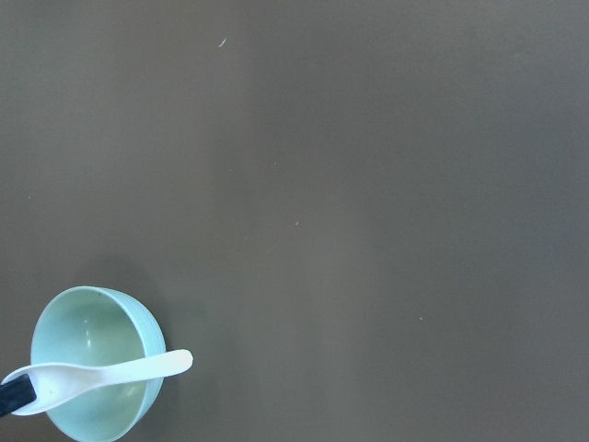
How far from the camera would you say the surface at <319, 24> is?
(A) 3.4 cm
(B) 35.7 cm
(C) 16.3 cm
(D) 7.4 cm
B
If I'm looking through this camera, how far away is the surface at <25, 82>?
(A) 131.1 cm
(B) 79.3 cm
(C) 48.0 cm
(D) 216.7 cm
C
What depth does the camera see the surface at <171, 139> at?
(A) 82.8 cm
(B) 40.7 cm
B
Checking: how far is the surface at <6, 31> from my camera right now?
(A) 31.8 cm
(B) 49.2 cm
B
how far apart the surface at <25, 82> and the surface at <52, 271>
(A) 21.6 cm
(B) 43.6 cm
A
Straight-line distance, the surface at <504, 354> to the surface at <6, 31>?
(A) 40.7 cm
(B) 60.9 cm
B
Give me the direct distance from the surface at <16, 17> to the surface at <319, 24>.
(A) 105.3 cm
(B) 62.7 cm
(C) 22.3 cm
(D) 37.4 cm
D
